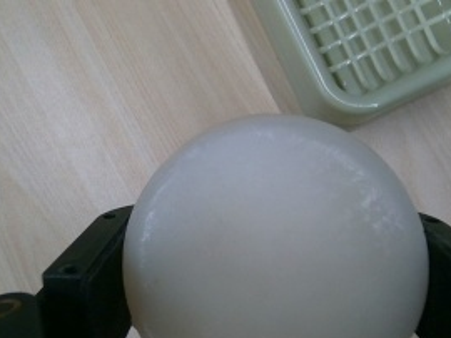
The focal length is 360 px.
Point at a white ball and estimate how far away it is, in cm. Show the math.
Location: (276, 253)
Opposite edges: (124, 258), (426, 258)
Span in the image = 426 − 124 = 302 px
Actual span ≈ 6.4 cm
Depth = focal length × actual span / span in the image = 360 × 6.4 / 302 = 7.6 cm
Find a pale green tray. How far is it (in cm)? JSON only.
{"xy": [369, 52], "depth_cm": 16.2}
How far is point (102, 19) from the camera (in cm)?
18.5
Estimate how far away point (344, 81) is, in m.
0.165
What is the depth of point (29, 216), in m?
0.187
